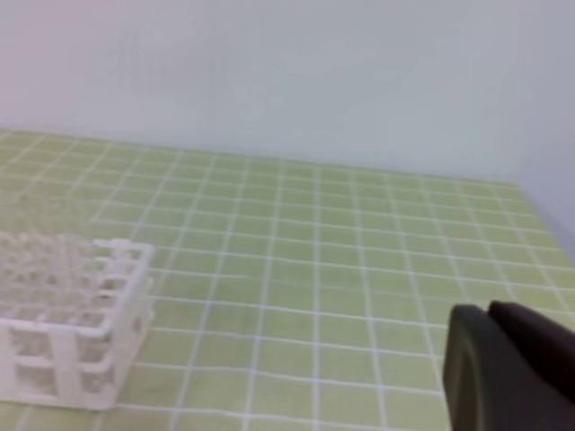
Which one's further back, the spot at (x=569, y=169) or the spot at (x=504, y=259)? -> The spot at (x=569, y=169).
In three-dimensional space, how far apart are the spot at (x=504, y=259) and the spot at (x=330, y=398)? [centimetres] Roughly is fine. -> 30 centimetres.
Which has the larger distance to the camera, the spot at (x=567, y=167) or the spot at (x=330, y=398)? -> The spot at (x=567, y=167).
